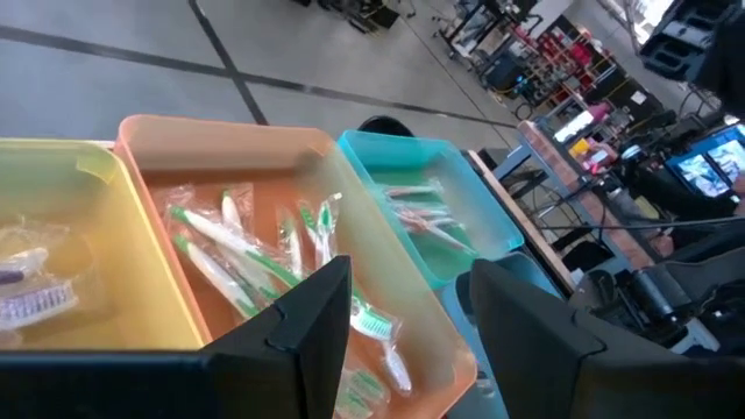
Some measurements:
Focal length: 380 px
<question>If you had to nudge the toothbrush at x=29, y=307 out of the gripper's reach, which direction, right or left, in the camera frame would you nudge it?</question>
<answer>Left.</answer>
<question>Measuring x from the photo's centre, increasing to the right, is the orange bin at x=177, y=151's horizontal error negative or positive?</question>
<answer>Negative.</answer>
<question>Moving sideways, through which edge could the toothbrush at x=29, y=307 leave the frame only after the longer trip: left or right?</question>
<answer>Right.</answer>
